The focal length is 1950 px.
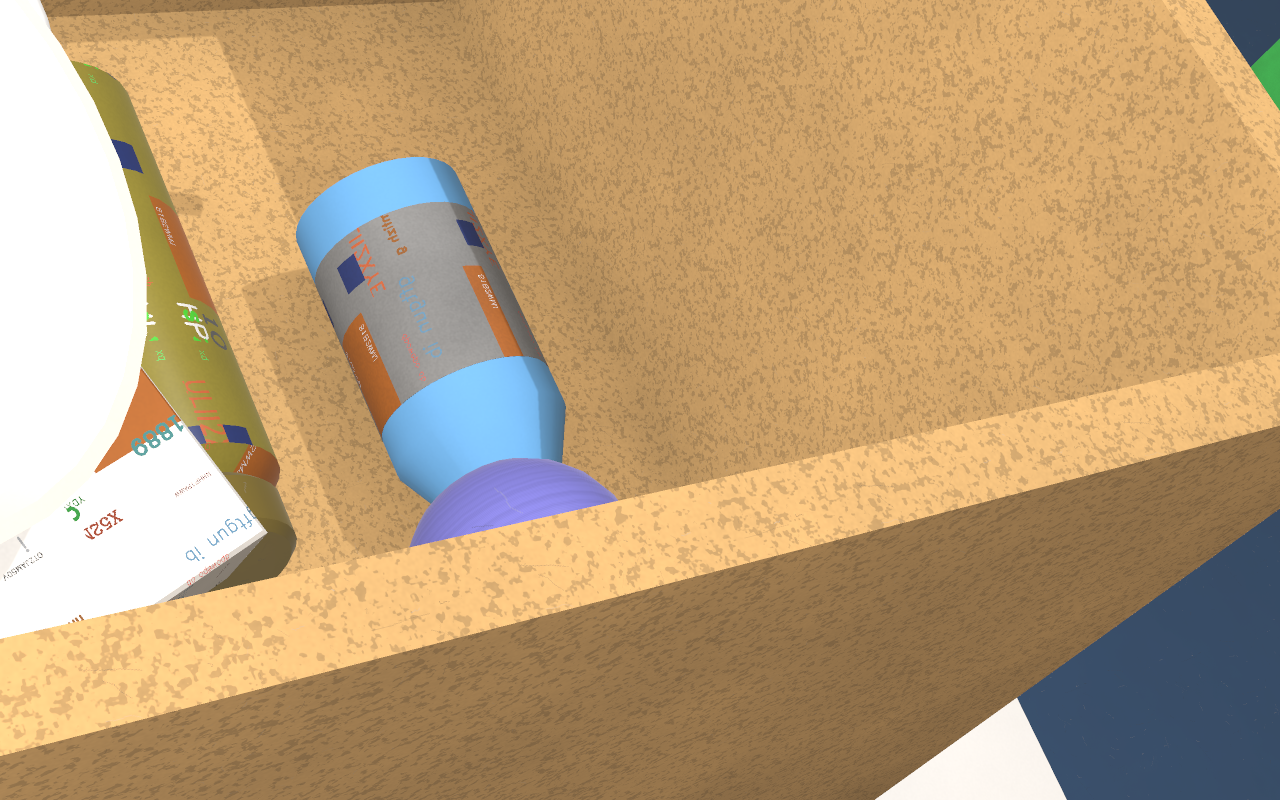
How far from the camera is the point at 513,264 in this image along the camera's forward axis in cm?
58.3

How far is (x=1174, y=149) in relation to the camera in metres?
0.406

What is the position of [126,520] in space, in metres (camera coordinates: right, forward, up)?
(-0.089, 0.337, -0.021)

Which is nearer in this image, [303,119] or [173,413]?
[173,413]

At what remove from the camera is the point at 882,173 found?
47.8 cm

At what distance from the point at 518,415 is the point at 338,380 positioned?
65 millimetres

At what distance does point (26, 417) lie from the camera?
0.320 m

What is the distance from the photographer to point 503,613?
0.827ft

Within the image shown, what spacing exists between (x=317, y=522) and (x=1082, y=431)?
0.243m

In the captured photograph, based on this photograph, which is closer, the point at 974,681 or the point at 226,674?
the point at 226,674

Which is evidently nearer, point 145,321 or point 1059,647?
point 145,321

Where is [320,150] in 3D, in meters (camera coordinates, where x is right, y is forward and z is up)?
(-0.094, 0.574, 0.073)

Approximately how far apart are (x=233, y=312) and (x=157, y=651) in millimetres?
310

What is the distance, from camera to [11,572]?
12.81 inches

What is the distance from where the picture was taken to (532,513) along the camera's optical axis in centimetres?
43.7

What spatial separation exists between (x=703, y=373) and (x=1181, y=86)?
18.3cm

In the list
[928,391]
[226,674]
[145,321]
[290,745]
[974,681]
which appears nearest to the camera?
[226,674]

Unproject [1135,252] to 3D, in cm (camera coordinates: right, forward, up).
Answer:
(10.6, 41.9, 3.2)

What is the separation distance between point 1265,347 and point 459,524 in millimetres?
177

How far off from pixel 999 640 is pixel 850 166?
0.445ft

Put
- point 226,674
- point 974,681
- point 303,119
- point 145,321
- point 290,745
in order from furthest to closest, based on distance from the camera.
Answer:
point 303,119 > point 974,681 > point 145,321 > point 290,745 > point 226,674

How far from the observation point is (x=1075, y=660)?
1844 mm

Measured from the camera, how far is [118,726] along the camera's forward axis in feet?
0.727
